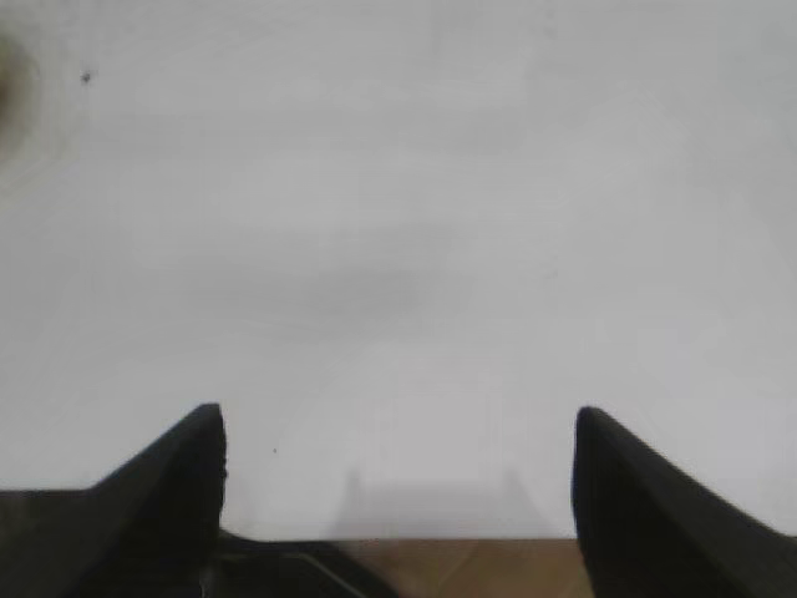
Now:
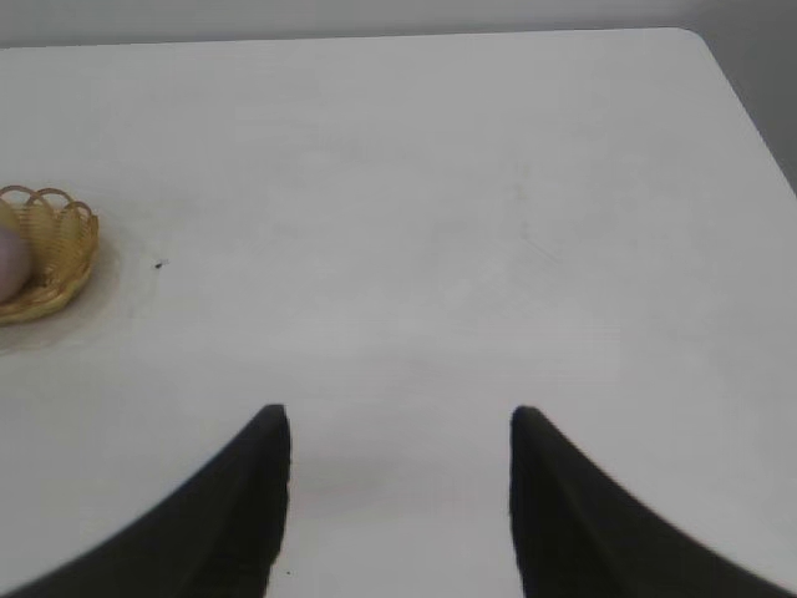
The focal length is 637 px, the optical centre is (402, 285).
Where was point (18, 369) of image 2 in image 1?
out of view
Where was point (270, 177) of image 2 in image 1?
out of view
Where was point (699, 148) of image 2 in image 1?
out of view
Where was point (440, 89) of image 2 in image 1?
out of view
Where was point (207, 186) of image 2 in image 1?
out of view
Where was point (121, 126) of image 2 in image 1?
out of view
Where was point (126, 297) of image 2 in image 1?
[52, 120]
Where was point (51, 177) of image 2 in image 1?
out of view
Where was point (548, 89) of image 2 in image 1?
out of view
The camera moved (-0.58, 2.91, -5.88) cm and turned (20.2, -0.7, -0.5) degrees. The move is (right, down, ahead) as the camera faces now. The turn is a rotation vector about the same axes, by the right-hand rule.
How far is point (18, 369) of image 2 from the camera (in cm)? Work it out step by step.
Match in image 1: out of view, so can't triangulate
Estimated depth: about 40.1 cm
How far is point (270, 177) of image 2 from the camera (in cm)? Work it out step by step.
Match in image 1: out of view, so can't triangulate
Estimated depth: about 50.5 cm
